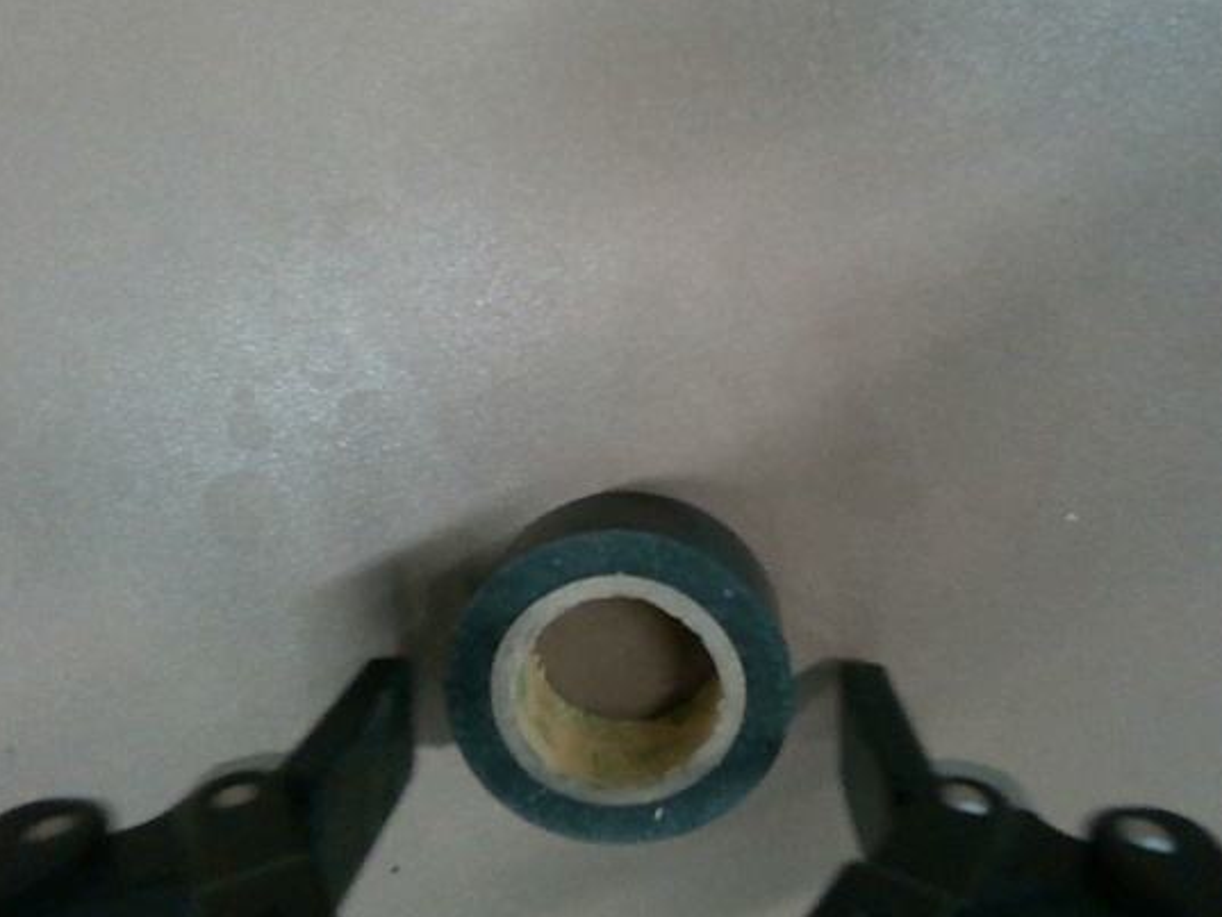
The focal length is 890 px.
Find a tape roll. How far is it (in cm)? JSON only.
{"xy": [585, 774], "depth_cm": 13.4}
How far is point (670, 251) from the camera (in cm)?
13.3
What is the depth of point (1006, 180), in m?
0.130
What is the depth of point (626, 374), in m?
0.137
